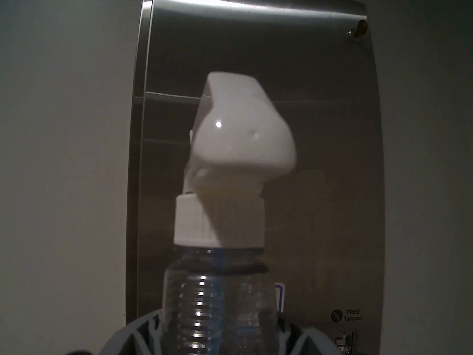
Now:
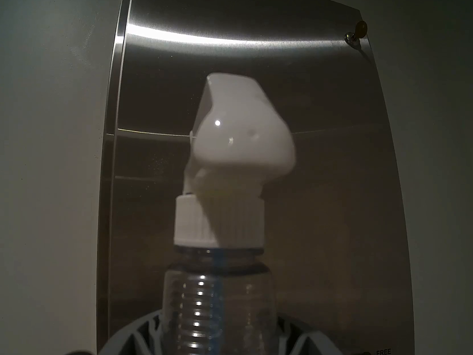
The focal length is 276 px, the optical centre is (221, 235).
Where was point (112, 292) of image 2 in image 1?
[139, 251]
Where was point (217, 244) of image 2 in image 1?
moved
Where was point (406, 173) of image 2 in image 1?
[398, 158]
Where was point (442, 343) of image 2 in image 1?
[417, 311]
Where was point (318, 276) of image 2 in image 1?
[302, 245]
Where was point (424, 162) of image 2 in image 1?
[417, 148]
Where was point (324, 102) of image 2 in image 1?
[322, 95]
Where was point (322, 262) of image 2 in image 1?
[307, 234]
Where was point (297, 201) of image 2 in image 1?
[290, 183]
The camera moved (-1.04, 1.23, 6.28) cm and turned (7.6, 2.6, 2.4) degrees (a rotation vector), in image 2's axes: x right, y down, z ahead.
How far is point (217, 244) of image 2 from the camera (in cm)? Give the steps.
Match in image 1: it moved, so can't triangulate
Depth ~ 9.2 cm
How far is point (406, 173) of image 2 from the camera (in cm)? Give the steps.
Match in image 1: (398, 158)
Lens distortion: too large to triangulate
Depth ~ 37.4 cm
